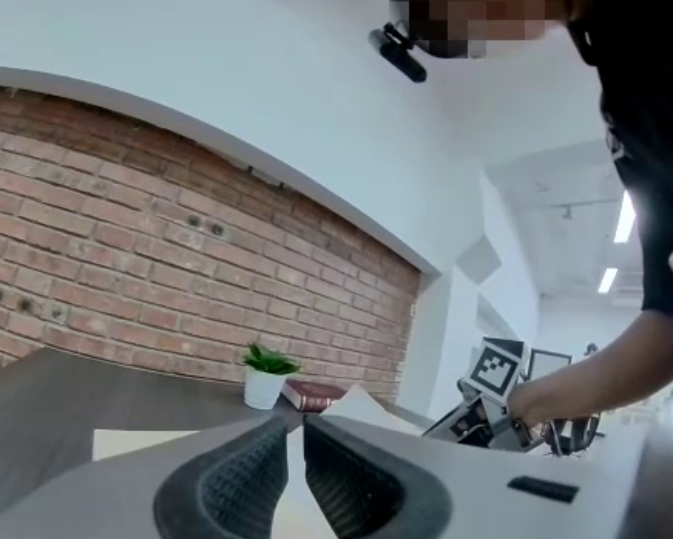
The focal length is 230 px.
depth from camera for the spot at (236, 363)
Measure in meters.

Approximately 0.640 m.

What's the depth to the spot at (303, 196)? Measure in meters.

Approximately 0.876 m.

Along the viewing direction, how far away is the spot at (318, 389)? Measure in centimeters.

Approximately 67.5 cm.

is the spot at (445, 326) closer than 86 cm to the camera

No.

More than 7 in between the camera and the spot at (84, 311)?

Yes.

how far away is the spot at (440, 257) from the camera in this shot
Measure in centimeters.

Approximately 125.0 cm.

